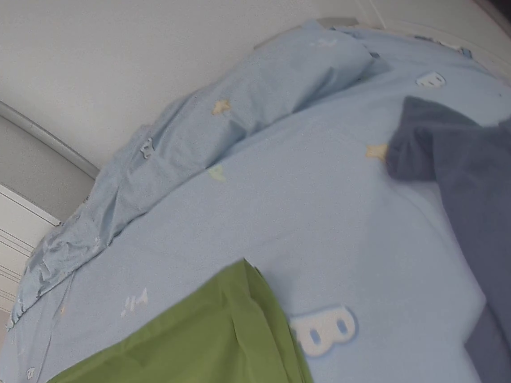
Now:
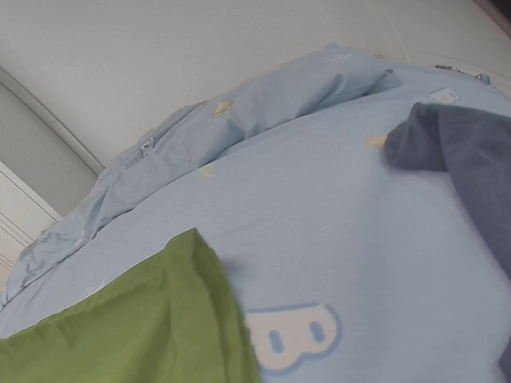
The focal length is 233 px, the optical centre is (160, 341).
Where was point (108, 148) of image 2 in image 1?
[97, 147]
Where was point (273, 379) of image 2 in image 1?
[314, 363]
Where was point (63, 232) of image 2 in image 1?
[75, 241]
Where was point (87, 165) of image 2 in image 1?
[76, 166]
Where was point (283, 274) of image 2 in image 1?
[313, 284]
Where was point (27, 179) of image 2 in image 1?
[18, 190]
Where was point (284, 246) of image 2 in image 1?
[309, 259]
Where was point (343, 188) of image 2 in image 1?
[349, 202]
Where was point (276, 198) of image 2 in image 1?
[294, 210]
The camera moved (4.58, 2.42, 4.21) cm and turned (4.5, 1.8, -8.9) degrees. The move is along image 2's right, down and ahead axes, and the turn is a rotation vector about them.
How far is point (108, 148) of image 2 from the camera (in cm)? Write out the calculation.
In image 1: (97, 147)
Lens distortion: too large to triangulate
Depth ≈ 114.9 cm
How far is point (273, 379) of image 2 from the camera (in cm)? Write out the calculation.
In image 1: (314, 363)
Lens distortion: too large to triangulate
Depth ≈ 9.4 cm
